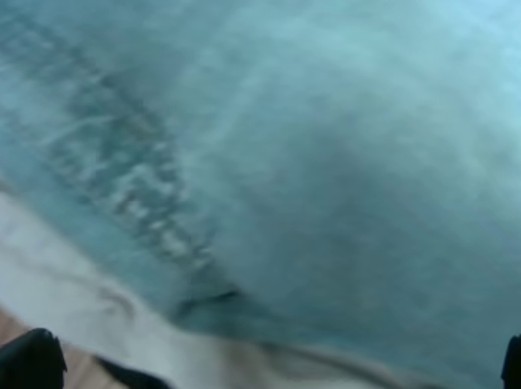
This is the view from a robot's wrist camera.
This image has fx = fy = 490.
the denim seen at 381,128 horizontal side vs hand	right
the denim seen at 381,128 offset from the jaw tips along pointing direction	0.105 metres
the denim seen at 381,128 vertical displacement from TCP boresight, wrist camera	0.013 metres up
